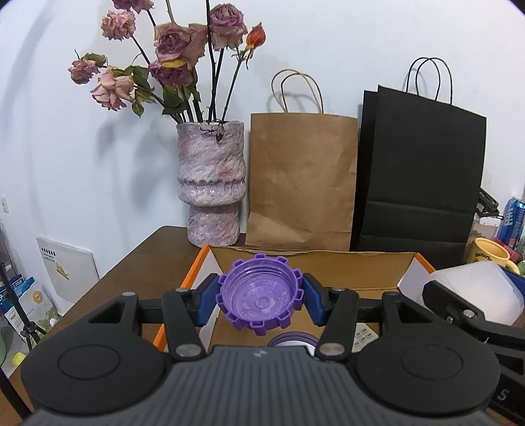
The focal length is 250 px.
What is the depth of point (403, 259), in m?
0.33
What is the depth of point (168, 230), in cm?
53.0
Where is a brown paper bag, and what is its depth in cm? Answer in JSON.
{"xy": [303, 157], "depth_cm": 42.3}
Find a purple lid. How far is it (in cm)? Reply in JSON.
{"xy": [259, 296], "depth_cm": 14.0}
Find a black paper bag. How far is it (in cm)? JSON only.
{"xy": [422, 148], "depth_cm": 33.7}
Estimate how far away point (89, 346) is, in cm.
5.0
